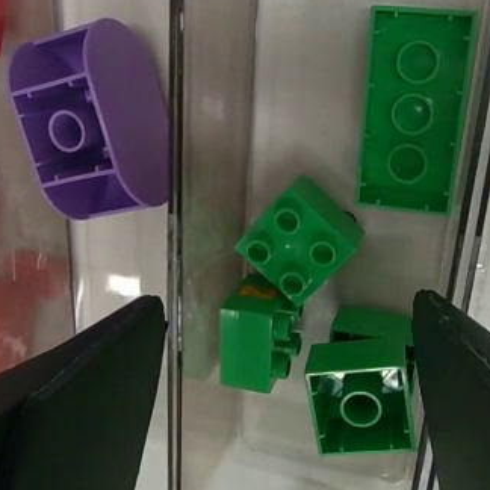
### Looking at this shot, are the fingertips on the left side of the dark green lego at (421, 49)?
yes

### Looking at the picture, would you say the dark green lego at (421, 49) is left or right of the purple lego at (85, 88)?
right

